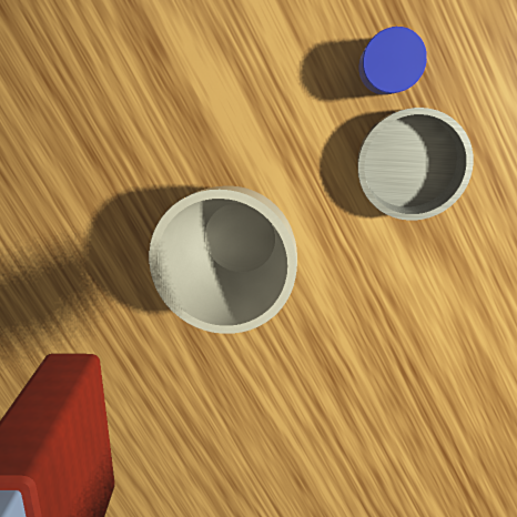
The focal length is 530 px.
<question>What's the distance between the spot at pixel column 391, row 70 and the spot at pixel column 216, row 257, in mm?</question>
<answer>132 mm.</answer>
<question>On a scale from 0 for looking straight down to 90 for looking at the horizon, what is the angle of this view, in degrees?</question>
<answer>17 degrees.</answer>
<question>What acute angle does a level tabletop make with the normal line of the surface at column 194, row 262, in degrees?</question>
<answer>18 degrees.</answer>
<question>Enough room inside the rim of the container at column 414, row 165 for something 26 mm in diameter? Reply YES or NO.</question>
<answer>YES.</answer>
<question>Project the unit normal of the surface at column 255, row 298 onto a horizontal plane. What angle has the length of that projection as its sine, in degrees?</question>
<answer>80 degrees.</answer>
